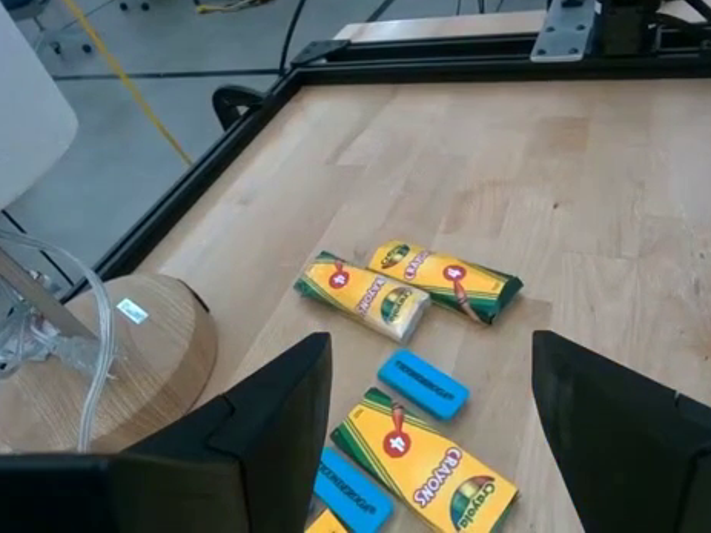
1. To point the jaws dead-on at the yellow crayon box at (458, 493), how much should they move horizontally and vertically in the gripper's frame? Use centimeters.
It's 2.6 centimeters to the right and 13.0 centimeters down.
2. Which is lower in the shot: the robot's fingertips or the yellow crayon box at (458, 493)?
The yellow crayon box at (458, 493) is lower in the shot.
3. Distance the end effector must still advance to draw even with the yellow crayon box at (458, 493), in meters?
About 0.089 meters.
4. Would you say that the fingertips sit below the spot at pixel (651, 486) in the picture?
No.
